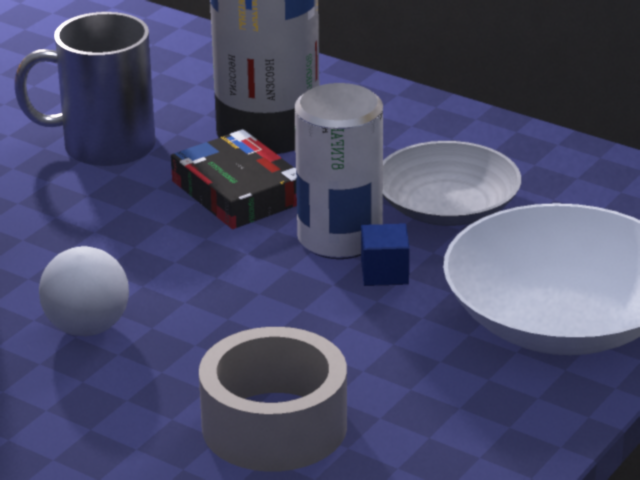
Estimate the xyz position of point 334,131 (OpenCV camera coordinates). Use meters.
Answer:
(0.011, -0.080, 1.571)

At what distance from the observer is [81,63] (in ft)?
5.62

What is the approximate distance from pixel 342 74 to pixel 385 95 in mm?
54

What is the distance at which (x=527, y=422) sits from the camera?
1460 mm

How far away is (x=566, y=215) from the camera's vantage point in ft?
5.28

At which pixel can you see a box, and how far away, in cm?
(236, 178), 168.8 cm

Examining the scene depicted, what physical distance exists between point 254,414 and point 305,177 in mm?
268

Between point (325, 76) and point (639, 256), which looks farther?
point (325, 76)

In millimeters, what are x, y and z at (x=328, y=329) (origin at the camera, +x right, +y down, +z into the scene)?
(6, 65, 1557)

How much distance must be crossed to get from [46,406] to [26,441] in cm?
4.0

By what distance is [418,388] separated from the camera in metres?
1.49

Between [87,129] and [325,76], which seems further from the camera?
[325,76]

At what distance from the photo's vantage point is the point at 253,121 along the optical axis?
1.76m

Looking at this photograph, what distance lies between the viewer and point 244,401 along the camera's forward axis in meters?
1.40

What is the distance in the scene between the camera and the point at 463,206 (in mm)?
1691

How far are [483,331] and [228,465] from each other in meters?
0.24

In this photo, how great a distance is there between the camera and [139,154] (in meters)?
1.77

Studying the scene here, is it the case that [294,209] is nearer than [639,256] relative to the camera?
No
